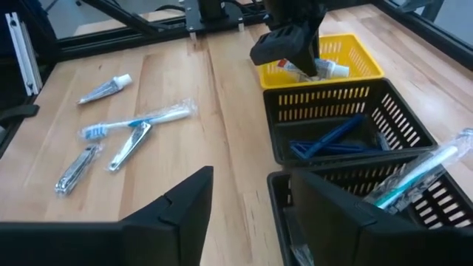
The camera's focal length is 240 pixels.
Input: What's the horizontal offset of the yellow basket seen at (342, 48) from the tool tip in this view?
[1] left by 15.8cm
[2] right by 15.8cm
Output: [2] right by 15.8cm
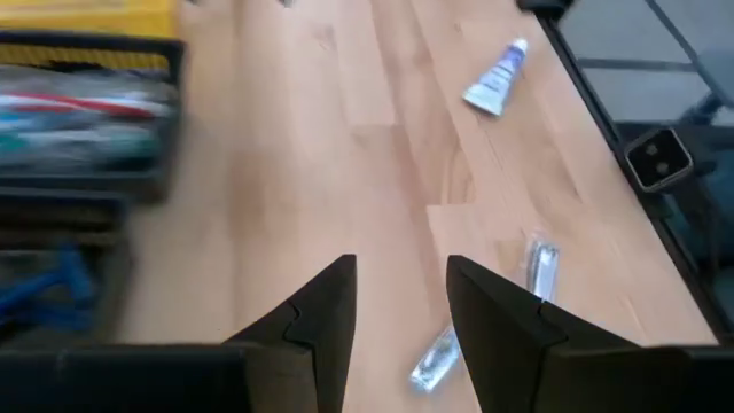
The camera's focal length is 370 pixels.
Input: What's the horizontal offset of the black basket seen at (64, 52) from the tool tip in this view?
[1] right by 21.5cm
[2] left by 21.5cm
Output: [2] left by 21.5cm
